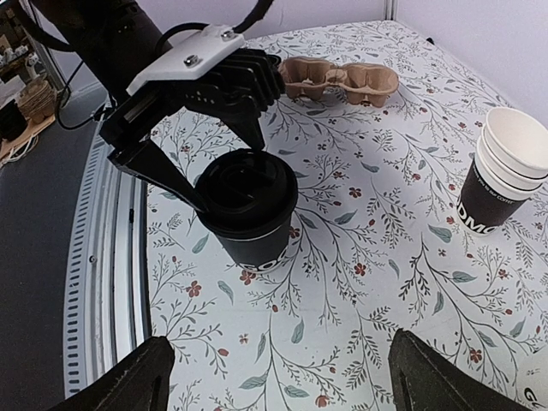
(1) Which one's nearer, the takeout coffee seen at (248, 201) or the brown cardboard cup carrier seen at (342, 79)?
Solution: the takeout coffee
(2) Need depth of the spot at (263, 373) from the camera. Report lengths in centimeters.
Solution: 24.9 cm
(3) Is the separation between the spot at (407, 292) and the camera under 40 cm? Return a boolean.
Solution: true
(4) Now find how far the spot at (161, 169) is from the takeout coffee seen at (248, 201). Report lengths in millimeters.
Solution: 74 mm
